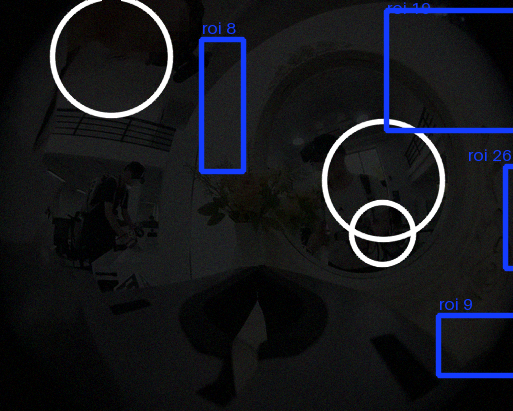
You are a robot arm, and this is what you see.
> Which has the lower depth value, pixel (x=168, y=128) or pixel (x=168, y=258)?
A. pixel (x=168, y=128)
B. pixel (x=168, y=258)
B
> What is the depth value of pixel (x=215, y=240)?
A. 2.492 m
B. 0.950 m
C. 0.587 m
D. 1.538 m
C
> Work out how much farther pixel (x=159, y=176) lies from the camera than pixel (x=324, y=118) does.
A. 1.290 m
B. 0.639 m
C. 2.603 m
C
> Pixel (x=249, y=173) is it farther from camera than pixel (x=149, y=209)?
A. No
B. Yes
A
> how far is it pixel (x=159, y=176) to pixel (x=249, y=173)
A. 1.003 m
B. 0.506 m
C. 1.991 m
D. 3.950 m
D
